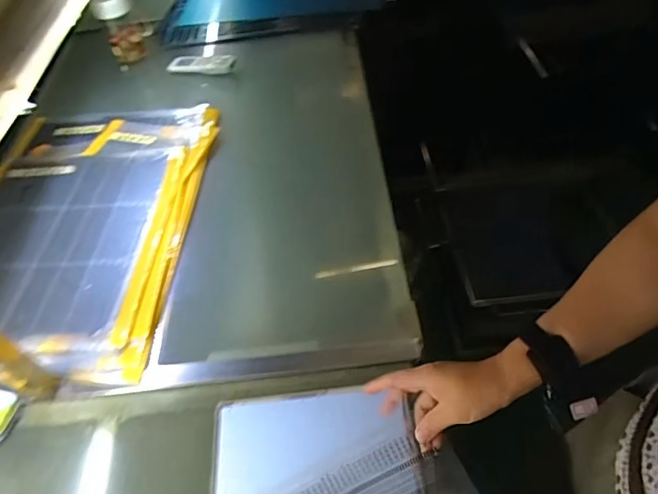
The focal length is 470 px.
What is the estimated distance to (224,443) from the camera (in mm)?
564

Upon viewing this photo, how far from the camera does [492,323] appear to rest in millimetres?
1196

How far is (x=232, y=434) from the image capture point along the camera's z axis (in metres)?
0.569

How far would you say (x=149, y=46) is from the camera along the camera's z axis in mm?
1118

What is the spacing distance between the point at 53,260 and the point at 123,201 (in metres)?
0.155

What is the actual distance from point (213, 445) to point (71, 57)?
95.6cm

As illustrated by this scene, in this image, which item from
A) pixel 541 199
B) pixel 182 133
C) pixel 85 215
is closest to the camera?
pixel 85 215

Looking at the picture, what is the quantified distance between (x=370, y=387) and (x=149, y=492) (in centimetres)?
29.6

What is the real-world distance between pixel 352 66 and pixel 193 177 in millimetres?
546

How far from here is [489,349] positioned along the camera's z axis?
46.92 inches

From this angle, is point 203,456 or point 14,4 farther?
point 14,4

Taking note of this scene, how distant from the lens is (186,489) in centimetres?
56.2

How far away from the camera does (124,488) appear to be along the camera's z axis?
1.798ft

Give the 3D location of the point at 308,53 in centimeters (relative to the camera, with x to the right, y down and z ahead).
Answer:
(-5.2, -48.2, 120.0)

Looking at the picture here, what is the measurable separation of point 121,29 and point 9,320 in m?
0.704

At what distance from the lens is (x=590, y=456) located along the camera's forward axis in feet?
1.622

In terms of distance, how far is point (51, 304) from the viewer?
0.707 m

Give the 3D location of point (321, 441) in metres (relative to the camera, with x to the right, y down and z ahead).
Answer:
(-0.009, 0.227, 0.536)

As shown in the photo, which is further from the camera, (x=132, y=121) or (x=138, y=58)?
(x=138, y=58)

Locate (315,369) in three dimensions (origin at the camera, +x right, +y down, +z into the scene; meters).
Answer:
(-0.018, 0.164, 0.614)

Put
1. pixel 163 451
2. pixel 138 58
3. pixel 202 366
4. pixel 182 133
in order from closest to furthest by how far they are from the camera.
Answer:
1. pixel 163 451
2. pixel 202 366
3. pixel 182 133
4. pixel 138 58

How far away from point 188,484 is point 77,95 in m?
0.980
